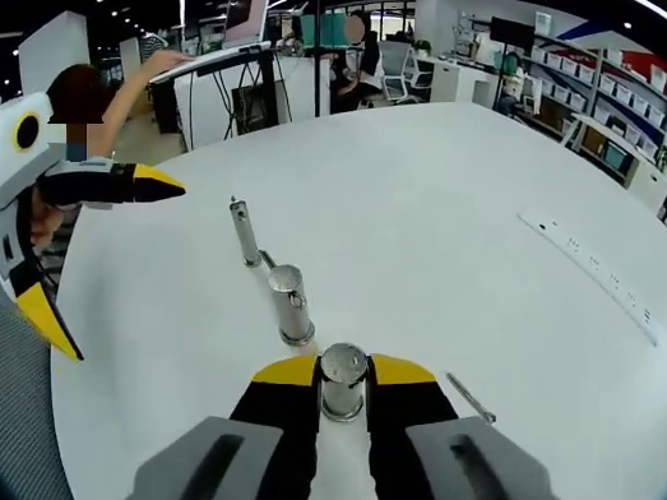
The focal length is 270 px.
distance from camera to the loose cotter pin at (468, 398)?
The depth is 153 mm.

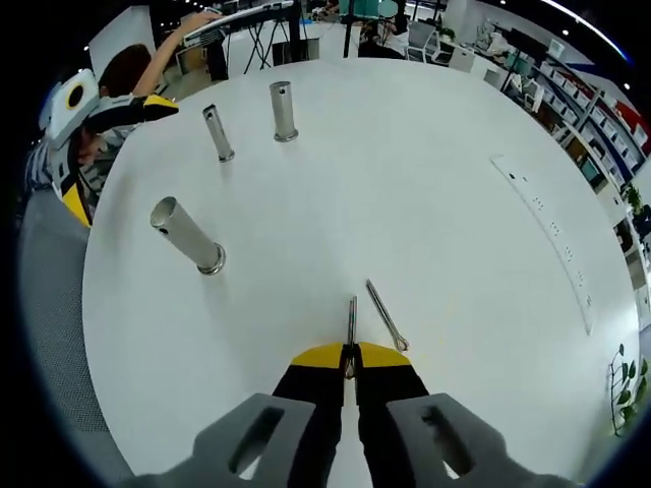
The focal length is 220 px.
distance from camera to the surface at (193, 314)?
The depth is 129 mm.

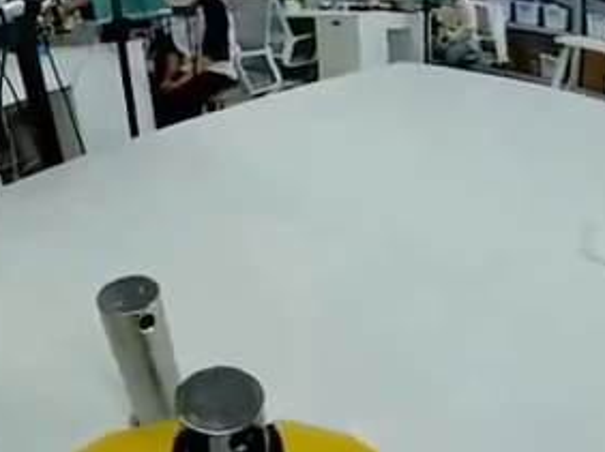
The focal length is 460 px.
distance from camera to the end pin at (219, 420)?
The depth is 95 mm.

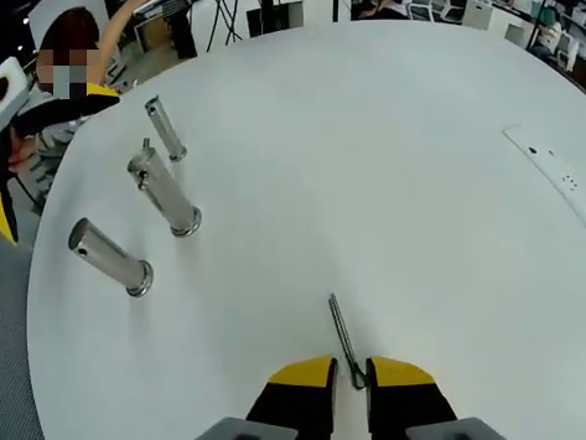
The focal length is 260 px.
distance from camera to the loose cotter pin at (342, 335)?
The depth is 130 mm.

